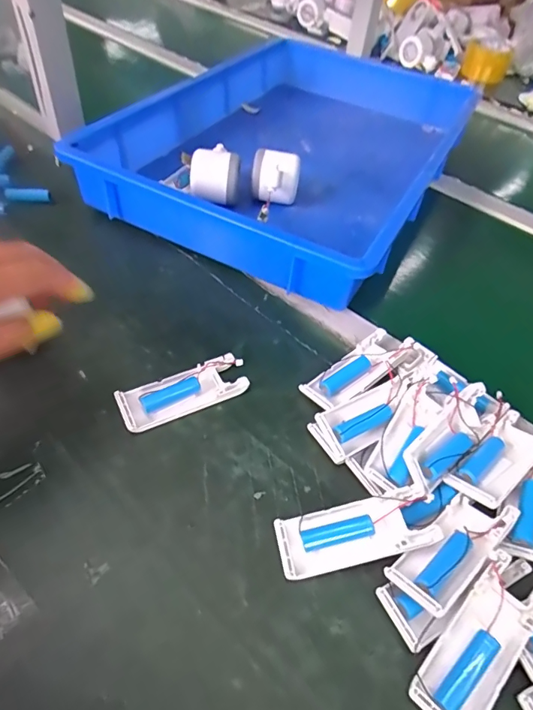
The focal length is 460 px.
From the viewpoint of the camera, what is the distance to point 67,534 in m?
0.310

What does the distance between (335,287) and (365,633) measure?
0.283m

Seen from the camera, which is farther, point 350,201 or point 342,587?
point 350,201

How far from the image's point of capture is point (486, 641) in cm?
27.2

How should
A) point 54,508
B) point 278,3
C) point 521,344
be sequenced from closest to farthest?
1. point 54,508
2. point 521,344
3. point 278,3

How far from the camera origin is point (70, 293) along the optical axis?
1.027ft

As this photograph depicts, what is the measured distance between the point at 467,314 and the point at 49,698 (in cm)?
77.8

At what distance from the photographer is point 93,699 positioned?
253 millimetres

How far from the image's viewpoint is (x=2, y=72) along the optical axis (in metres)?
0.776

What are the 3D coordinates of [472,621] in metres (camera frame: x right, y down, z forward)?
(0.128, 0.166, 0.285)

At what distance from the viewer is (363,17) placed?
0.897m

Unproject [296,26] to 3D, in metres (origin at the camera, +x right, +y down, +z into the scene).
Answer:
(0.070, -0.775, 1.081)

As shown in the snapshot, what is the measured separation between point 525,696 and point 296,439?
0.211 meters

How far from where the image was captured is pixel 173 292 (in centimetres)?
47.4

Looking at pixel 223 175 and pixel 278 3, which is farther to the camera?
pixel 278 3

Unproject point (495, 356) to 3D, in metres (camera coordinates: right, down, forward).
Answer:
(0.411, 0.003, 0.823)

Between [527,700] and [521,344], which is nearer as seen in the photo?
[527,700]

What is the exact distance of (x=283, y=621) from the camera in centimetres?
29.0

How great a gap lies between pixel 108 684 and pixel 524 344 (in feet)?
2.610

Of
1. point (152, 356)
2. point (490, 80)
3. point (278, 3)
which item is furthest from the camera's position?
point (278, 3)

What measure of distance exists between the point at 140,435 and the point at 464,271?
634mm

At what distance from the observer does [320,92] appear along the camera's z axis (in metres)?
0.795

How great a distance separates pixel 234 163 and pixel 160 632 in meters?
0.467
